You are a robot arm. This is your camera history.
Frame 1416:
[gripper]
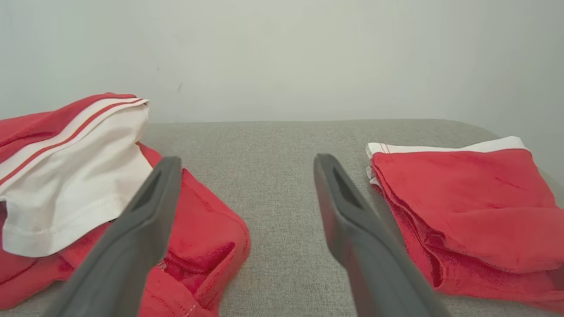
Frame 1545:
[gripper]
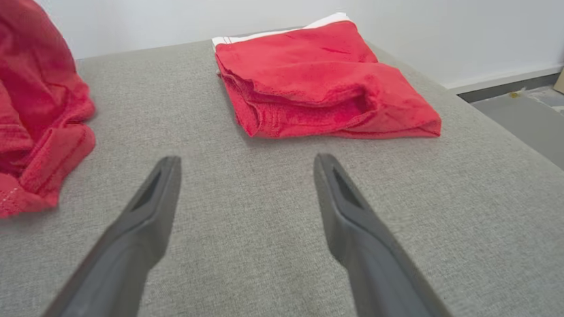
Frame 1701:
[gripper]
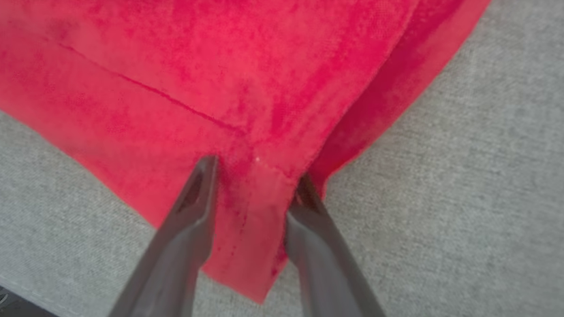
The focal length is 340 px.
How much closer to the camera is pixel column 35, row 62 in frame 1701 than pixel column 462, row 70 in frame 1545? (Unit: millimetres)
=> 715 millimetres.
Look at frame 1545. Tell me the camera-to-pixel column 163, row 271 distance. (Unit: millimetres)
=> 176 millimetres.
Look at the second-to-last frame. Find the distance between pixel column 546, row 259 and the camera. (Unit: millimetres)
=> 195 millimetres.
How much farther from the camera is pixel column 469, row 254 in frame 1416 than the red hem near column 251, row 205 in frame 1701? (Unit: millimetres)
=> 107 millimetres.
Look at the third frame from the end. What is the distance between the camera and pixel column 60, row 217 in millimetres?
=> 208 millimetres.
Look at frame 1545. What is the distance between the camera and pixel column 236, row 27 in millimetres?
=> 607 millimetres.
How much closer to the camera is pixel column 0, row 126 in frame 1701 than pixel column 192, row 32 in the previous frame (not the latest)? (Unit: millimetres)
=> 466 millimetres.
